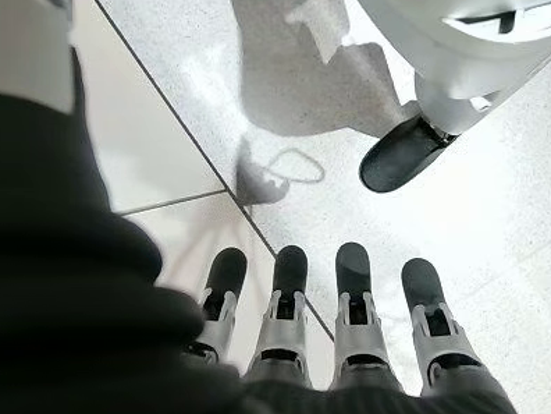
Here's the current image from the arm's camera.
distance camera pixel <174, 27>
493 millimetres, roughly.
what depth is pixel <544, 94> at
Around 457 millimetres.
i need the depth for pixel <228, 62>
Looks like 486 millimetres.
